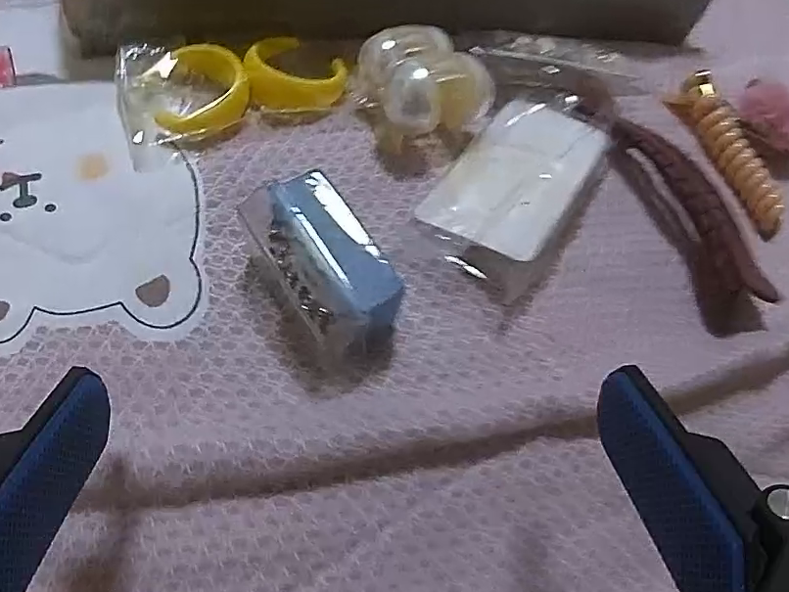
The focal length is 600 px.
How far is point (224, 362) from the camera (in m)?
0.151
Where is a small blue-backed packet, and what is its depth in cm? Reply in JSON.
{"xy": [320, 260], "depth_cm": 14.4}
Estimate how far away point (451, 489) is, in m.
0.143
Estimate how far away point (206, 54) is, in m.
0.199
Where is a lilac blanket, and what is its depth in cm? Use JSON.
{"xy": [303, 591], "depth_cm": 12.5}
